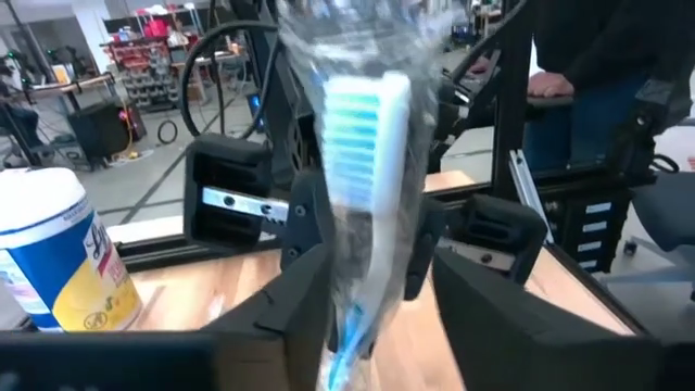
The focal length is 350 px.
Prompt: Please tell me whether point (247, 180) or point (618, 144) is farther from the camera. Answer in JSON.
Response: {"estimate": "point (618, 144)"}

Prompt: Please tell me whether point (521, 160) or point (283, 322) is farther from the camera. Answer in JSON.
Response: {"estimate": "point (521, 160)"}

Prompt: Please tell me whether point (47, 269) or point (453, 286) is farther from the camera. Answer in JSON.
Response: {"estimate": "point (47, 269)"}

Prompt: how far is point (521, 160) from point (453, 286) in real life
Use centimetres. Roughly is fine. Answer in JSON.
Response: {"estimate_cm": 61}

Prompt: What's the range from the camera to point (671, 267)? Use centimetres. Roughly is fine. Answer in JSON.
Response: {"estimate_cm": 158}

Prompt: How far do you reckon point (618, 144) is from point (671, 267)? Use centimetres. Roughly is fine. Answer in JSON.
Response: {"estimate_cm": 132}

